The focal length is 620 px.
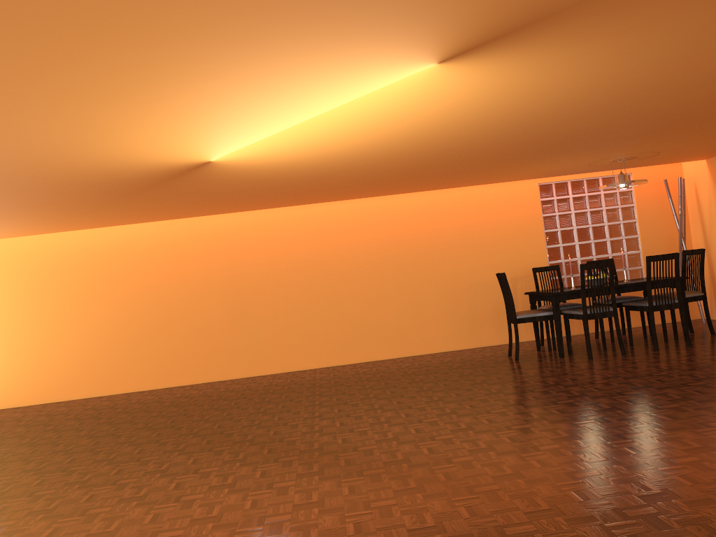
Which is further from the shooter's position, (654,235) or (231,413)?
(654,235)

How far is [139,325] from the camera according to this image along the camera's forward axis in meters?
6.57

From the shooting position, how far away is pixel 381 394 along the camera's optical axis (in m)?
4.75

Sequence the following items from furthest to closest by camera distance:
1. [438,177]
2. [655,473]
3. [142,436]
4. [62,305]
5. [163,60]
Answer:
[62,305] > [438,177] > [142,436] > [655,473] > [163,60]

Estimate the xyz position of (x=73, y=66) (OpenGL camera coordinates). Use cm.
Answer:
(-95, 67, -207)

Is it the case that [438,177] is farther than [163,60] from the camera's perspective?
Yes

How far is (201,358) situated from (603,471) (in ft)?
16.0

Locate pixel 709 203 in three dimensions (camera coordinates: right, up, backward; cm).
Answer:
(373, 69, -659)

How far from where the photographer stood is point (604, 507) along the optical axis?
2.18 metres

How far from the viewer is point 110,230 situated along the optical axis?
21.6 ft

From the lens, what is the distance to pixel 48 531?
261cm

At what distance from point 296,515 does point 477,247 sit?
15.7ft

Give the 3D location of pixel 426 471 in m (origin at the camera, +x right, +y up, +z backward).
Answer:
(0.31, -0.92, -2.80)

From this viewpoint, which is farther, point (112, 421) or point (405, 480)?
point (112, 421)

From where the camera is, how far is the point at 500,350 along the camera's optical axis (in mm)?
6347

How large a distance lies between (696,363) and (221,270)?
4.51 metres

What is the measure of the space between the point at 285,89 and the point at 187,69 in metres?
0.47

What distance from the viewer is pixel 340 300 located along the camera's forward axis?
22.0 feet

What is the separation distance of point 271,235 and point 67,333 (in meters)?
2.37

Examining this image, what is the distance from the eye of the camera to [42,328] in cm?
651

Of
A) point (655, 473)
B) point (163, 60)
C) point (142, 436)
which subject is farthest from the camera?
point (142, 436)

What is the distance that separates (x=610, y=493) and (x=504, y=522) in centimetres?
45

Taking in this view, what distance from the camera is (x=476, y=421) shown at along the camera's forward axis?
359 centimetres
